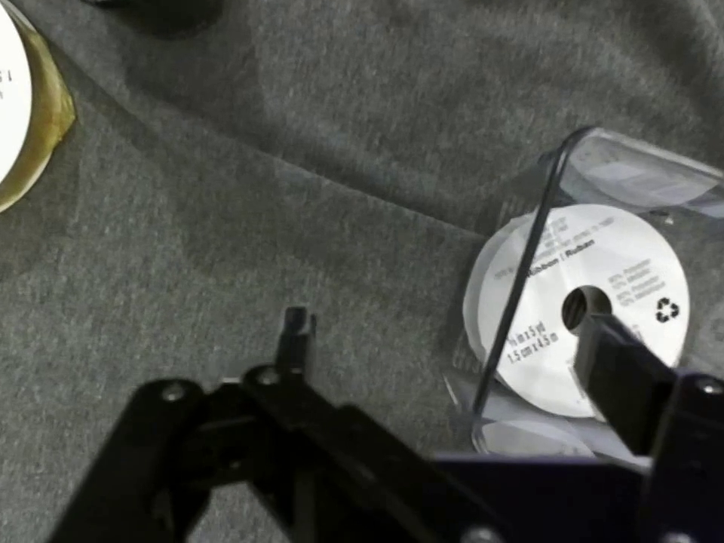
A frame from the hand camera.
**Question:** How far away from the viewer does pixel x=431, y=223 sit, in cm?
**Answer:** 23 cm

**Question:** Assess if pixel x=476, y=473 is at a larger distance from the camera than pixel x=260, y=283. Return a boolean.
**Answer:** false

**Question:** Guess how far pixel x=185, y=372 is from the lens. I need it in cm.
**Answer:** 23 cm

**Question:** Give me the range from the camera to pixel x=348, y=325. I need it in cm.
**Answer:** 24 cm

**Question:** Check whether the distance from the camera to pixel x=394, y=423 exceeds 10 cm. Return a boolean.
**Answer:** true

